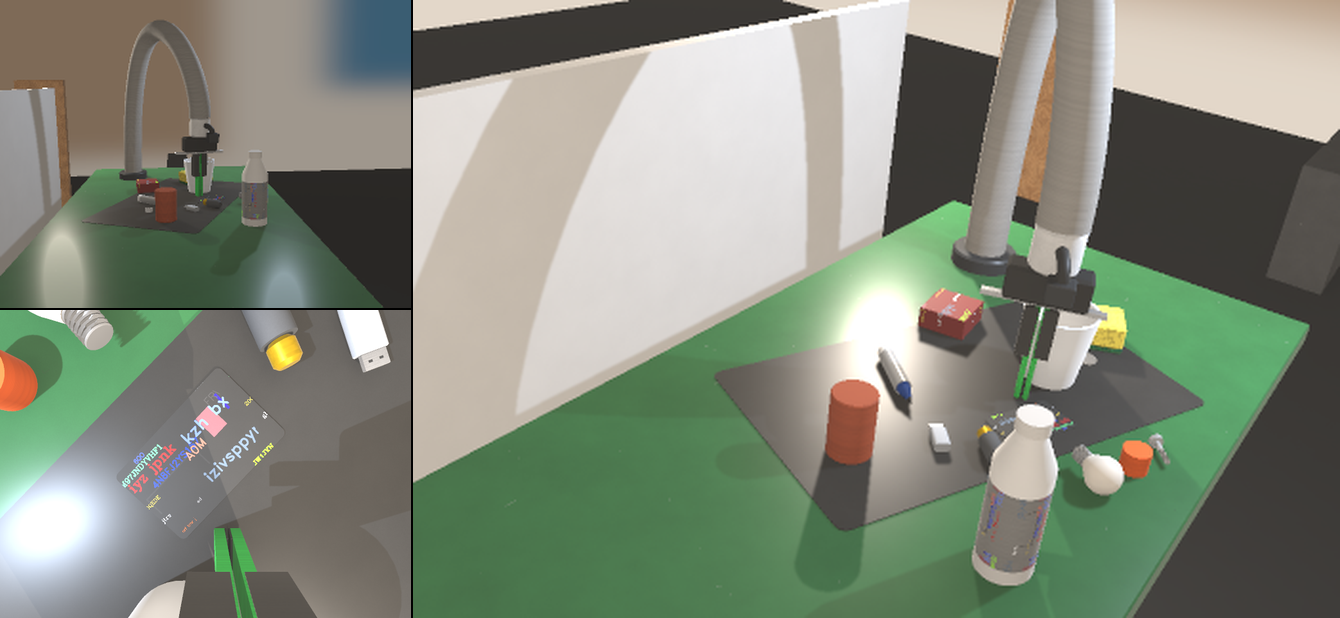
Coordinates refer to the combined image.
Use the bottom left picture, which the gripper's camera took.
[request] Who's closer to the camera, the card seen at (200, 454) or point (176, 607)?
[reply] Point (176, 607), by the look of it.
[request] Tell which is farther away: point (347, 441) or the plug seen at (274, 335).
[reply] Point (347, 441), I'd say.
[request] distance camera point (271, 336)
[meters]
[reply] Close to 0.125 m.
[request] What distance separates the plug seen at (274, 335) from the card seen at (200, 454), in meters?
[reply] Best guess: 0.071 m.
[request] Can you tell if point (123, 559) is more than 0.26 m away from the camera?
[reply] no
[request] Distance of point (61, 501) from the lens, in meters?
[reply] 0.147 m from the camera.
